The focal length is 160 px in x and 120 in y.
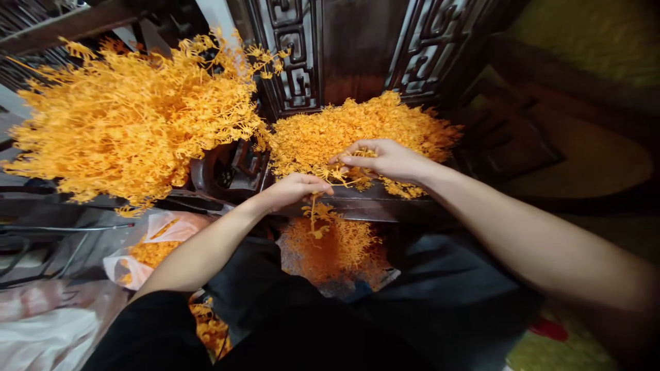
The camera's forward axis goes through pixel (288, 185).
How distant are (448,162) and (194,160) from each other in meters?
0.632

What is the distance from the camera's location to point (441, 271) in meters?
0.260

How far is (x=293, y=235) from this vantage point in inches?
26.90

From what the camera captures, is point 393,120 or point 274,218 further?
point 274,218

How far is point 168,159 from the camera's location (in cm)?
26.0

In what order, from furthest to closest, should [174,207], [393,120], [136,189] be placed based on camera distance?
[174,207]
[393,120]
[136,189]

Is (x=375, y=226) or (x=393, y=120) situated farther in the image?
(x=375, y=226)

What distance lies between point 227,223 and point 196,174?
132mm

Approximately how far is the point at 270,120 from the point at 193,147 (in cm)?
45.4

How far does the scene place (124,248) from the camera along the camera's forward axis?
60.3cm

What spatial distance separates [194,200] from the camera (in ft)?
2.273

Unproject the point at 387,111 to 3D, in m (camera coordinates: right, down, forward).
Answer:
(0.272, -0.270, 0.445)

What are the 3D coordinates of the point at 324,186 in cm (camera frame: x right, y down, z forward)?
(6.3, 0.1, 28.2)

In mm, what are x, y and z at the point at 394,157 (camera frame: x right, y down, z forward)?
(152, -54, 233)

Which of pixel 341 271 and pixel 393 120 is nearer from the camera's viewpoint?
pixel 393 120

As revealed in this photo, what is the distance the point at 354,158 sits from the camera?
0.876 ft

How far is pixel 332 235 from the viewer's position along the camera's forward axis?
0.536 meters

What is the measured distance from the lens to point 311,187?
26.3cm

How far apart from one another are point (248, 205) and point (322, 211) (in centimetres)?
22.0

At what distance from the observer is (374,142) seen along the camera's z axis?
0.840ft

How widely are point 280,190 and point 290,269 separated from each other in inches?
24.94

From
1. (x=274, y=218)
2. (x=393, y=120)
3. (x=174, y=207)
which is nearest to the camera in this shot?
(x=393, y=120)

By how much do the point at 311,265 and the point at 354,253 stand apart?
209 mm
